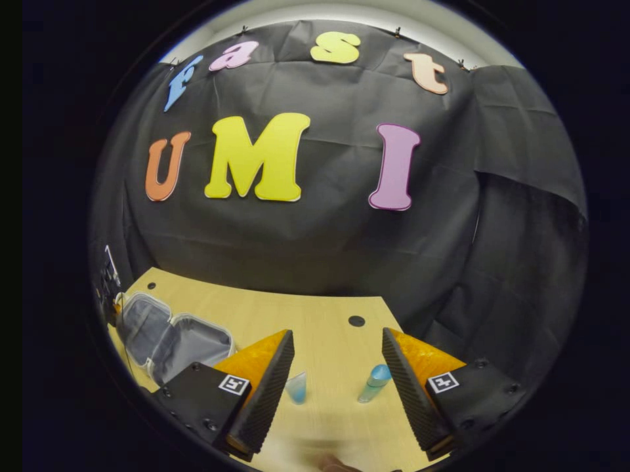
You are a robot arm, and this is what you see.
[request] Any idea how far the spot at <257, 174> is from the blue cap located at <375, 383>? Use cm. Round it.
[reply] 67 cm
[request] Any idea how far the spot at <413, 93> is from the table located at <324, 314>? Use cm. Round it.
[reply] 94 cm
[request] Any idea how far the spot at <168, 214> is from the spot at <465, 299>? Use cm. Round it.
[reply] 136 cm
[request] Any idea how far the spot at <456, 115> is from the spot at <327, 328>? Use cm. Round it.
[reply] 100 cm
